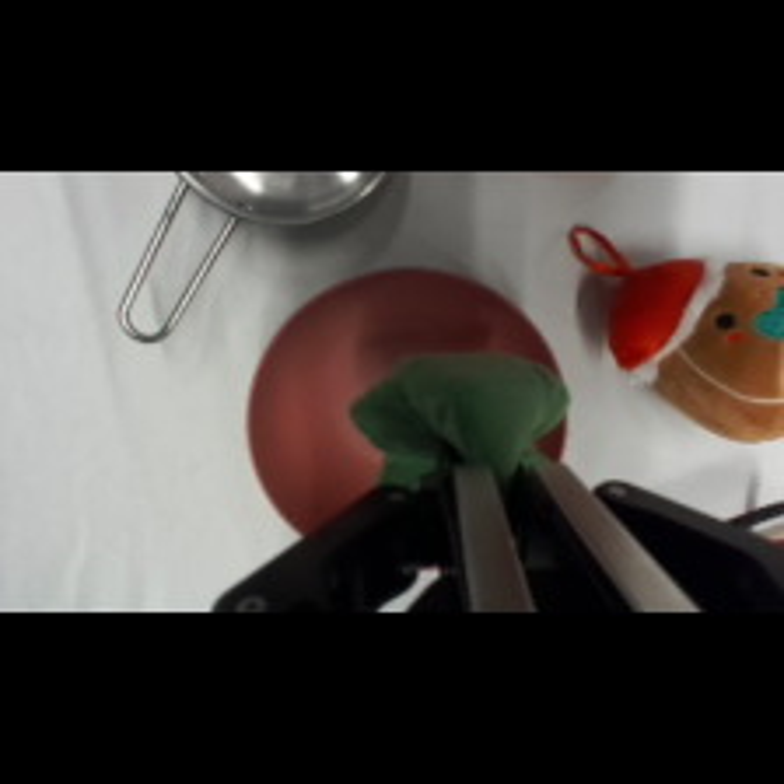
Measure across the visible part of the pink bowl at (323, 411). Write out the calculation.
Real span ≈ 15.6 cm
Opposite edges: (252, 454), (499, 294)
Span in the image = √((499 − 252)² + (454 − 294)²) = 294 px
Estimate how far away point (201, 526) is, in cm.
30.7
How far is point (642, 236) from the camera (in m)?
0.27
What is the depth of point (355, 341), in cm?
26.2
